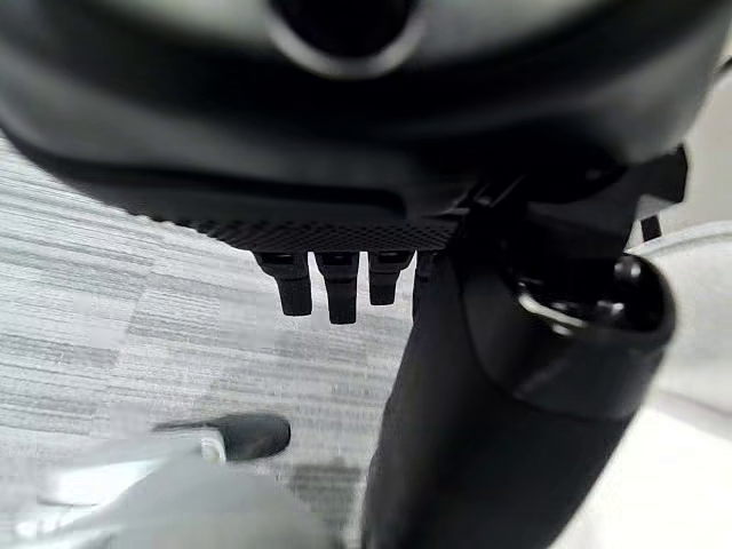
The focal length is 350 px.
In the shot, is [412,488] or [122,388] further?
[122,388]

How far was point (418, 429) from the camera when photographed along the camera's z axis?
0.070m

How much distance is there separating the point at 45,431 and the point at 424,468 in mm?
643

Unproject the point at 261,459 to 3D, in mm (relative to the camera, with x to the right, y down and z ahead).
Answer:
(-183, 259, 526)

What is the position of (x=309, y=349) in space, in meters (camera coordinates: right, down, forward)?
(-0.121, 0.102, 0.575)

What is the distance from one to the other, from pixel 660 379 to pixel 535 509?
0.243 m

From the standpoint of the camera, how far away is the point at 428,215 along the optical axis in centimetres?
6.7

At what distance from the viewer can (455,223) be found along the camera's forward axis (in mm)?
71

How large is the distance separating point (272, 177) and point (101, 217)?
0.656 meters

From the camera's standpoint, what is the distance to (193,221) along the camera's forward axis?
0.071 metres

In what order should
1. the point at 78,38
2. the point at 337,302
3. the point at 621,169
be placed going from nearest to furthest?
the point at 78,38, the point at 621,169, the point at 337,302

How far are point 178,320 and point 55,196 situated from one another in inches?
10.79

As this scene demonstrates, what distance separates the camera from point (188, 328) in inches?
21.33

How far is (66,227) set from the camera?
1.749ft

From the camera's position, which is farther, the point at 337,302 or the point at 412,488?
the point at 337,302

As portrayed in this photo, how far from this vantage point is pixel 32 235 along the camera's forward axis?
519mm

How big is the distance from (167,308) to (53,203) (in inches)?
9.45

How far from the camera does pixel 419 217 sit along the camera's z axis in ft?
0.226

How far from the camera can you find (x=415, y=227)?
0.075m

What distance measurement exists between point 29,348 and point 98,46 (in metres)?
0.661

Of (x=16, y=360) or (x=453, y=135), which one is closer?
(x=453, y=135)

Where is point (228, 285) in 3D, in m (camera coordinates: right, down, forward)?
(-0.253, -0.004, 0.568)

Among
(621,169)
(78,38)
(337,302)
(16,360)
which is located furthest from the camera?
(16,360)
